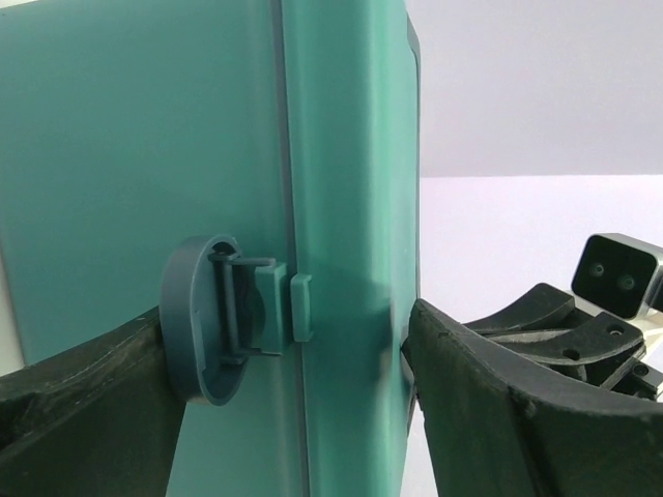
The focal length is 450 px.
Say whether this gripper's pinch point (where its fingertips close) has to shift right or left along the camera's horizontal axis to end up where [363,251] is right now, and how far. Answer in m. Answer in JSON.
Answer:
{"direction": "right", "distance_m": 0.019}

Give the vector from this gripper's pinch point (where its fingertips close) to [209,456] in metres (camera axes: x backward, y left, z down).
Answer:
(-0.011, 0.034, 0.057)

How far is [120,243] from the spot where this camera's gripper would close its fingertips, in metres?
0.07

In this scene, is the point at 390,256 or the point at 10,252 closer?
the point at 390,256

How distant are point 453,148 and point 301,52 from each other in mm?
749

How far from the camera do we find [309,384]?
0.14 meters

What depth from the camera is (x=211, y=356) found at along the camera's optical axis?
12.2 centimetres

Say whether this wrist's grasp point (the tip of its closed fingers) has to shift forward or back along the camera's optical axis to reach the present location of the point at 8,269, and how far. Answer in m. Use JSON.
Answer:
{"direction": "forward", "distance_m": 0.024}

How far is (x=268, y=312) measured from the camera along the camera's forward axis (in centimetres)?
13.0

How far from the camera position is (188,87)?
13.7cm

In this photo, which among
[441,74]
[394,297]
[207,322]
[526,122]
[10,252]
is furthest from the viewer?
[526,122]

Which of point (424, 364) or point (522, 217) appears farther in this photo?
point (522, 217)

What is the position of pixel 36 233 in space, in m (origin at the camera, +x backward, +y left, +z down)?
(-0.165, 0.111, -0.006)

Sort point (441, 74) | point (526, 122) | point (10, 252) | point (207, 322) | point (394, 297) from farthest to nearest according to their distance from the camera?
point (526, 122), point (441, 74), point (10, 252), point (394, 297), point (207, 322)

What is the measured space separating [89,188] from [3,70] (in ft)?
0.17

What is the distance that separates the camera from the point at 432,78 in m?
0.63

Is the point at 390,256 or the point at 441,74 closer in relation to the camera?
the point at 390,256

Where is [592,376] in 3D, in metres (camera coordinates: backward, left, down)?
(-0.222, -0.128, 0.063)

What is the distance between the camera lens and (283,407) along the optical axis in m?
0.15

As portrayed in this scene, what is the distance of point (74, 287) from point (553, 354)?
0.700 feet

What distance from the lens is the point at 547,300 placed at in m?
0.26

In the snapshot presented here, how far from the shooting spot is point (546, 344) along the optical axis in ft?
0.73

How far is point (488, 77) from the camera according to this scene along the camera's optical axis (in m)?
0.62

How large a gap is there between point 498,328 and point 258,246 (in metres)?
0.15

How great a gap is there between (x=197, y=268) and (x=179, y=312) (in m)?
0.01

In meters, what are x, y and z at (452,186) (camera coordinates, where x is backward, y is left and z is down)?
(-0.959, -0.254, -0.130)

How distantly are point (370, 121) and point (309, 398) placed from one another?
0.288 feet
